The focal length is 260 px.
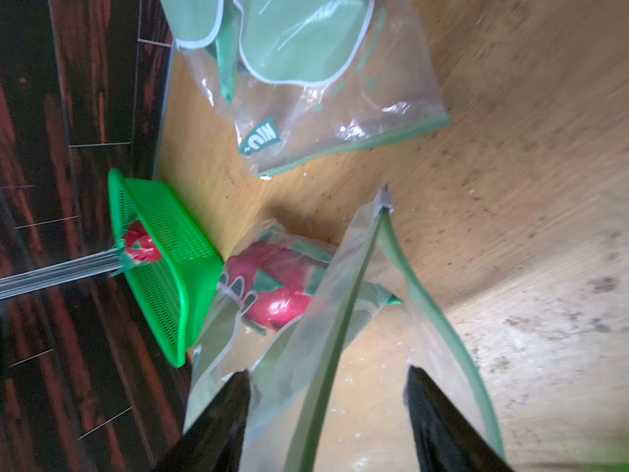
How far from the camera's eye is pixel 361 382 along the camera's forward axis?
0.326 metres

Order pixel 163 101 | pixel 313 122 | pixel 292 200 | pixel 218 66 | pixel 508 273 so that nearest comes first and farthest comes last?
1. pixel 508 273
2. pixel 313 122
3. pixel 218 66
4. pixel 292 200
5. pixel 163 101

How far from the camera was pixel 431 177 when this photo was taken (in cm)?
21.6

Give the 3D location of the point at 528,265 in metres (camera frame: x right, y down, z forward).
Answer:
(0.152, 0.020, 0.183)

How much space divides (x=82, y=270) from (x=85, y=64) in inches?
25.06

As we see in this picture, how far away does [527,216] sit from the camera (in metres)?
0.178

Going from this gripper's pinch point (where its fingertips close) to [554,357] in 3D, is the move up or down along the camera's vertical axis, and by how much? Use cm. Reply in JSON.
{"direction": "down", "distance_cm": 3.1}

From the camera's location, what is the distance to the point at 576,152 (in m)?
0.155

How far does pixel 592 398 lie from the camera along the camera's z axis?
0.174 meters

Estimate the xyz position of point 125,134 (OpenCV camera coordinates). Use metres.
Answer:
(-0.422, -0.211, 0.600)

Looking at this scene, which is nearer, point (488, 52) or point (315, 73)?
point (488, 52)

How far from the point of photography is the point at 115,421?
2.393 feet

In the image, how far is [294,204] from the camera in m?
0.340

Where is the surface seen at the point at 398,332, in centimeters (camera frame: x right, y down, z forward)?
(8.8, 9.3, 27.1)

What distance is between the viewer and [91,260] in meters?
0.862

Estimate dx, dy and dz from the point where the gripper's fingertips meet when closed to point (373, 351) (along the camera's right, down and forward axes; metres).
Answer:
(0.065, 0.073, 0.206)

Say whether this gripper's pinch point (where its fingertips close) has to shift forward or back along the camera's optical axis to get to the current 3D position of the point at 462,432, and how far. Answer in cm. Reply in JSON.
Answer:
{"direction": "back", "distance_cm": 3.0}

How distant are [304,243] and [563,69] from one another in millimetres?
231

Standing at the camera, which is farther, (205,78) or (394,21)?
(205,78)

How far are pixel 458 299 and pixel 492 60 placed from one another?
16.7 centimetres

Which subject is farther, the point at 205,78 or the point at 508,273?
the point at 205,78

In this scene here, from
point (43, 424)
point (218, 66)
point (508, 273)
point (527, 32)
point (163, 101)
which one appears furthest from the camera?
point (43, 424)

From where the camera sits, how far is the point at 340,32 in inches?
7.17

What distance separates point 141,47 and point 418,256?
0.582m

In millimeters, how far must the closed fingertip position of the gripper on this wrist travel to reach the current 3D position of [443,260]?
171

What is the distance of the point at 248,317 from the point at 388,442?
9.17 inches

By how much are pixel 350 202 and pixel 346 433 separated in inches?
11.90
